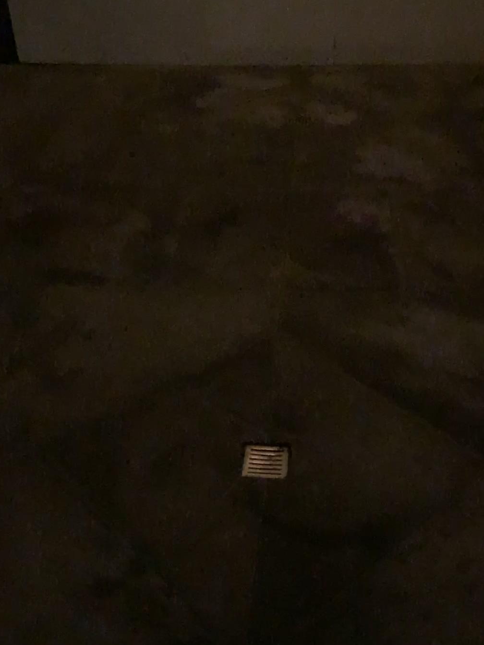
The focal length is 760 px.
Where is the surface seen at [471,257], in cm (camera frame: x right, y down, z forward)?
(102, -29, 334)

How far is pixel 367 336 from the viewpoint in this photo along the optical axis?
9.47ft

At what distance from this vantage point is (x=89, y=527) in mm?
2178

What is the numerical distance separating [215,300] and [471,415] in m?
1.16

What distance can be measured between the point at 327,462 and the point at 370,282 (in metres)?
1.09

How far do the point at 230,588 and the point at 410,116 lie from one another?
3.63m

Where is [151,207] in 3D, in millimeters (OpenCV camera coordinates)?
(-458, -583, 3872)

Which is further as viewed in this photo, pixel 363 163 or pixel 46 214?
pixel 363 163

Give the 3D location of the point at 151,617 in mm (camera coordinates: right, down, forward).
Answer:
(-229, 742, 1924)

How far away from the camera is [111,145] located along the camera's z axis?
4565 millimetres

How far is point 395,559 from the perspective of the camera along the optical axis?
6.67ft

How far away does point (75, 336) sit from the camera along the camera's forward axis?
2.96 m

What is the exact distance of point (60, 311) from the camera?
3110 millimetres

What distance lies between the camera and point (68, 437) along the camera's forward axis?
2.50 m

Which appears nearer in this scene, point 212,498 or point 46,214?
point 212,498

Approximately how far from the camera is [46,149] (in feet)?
14.9

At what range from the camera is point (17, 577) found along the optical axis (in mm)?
2048

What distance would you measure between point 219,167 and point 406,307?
1.66m

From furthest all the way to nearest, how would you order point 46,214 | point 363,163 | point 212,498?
point 363,163 > point 46,214 > point 212,498

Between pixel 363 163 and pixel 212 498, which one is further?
pixel 363 163

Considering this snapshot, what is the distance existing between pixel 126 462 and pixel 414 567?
929mm

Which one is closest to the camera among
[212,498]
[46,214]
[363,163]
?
[212,498]

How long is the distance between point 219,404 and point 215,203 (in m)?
1.56
